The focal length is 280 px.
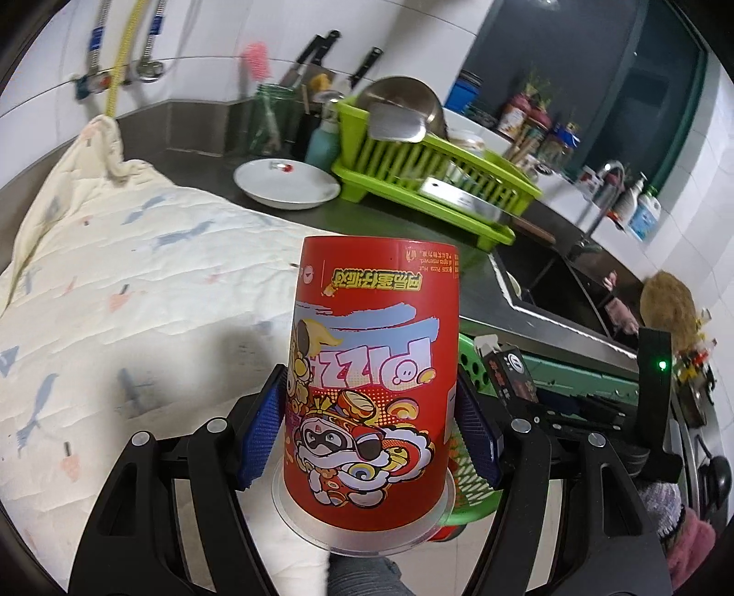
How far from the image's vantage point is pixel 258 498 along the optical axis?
0.153 meters

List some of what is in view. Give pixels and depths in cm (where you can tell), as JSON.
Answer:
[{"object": "red paper cup", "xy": [374, 380], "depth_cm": 7.8}, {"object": "basket", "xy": [472, 477]}, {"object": "lime dish rack", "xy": [387, 182], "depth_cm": 47.9}, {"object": "cream quilted cloth", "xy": [119, 293]}, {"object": "black glue box", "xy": [512, 374], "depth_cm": 23.9}, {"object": "white plate", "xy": [287, 183], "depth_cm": 47.9}]

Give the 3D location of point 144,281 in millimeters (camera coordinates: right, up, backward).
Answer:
(-244, 16, -235)

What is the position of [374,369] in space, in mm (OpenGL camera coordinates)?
(1, -21, -78)

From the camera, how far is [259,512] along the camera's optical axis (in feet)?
0.479

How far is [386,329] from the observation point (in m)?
0.078

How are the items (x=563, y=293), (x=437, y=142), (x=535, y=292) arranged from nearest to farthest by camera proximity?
(x=437, y=142), (x=563, y=293), (x=535, y=292)

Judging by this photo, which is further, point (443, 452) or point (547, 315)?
point (547, 315)

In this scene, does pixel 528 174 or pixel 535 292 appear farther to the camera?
pixel 535 292

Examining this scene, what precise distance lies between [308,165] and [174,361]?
1.474 ft

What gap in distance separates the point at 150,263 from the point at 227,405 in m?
0.196

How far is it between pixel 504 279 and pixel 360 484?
0.523 metres

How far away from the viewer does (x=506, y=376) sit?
0.773 feet

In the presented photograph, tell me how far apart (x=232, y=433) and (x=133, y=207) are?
426 mm

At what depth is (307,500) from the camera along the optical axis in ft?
0.277

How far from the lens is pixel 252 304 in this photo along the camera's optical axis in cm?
27.0

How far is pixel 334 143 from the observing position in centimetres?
51.6

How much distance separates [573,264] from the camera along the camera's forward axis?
2.695 feet
